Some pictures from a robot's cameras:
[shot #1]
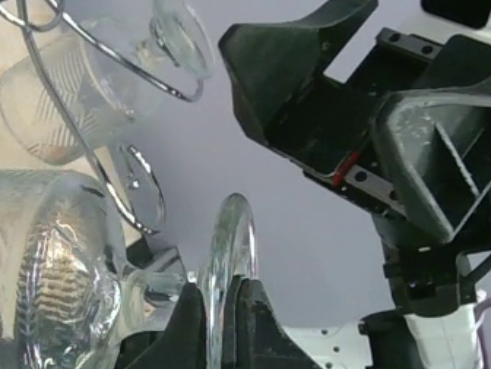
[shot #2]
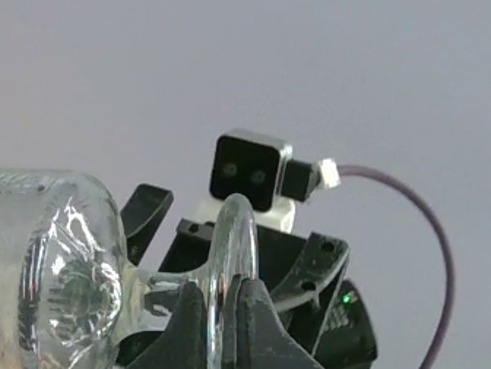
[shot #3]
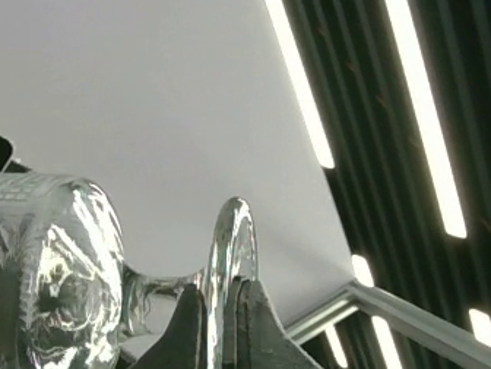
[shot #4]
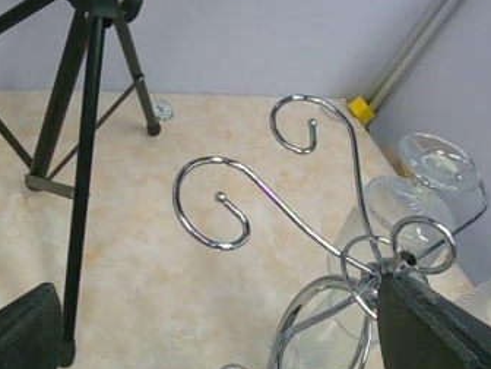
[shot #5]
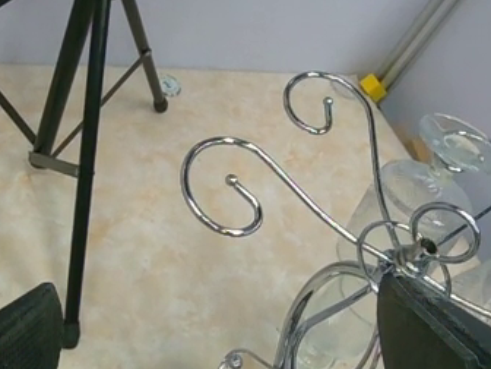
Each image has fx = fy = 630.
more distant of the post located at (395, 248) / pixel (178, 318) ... pixel (178, 318)
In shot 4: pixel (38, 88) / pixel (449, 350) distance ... 76.6 centimeters
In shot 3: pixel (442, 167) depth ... 248.0 centimeters
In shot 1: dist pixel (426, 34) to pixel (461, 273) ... 15.9 centimeters
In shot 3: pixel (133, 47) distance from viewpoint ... 78.3 centimeters
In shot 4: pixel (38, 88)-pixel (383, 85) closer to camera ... pixel (38, 88)
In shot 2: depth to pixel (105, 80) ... 90.2 centimeters
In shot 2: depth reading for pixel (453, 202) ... 81.0 centimeters
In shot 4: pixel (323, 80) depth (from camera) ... 104.0 centimeters
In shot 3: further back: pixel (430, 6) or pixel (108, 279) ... pixel (430, 6)
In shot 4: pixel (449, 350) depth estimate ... 10.3 centimeters
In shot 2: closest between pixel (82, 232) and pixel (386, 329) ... pixel (82, 232)
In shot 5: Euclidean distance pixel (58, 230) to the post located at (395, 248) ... 40.9 centimeters
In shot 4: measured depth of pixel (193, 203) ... 77.7 centimeters
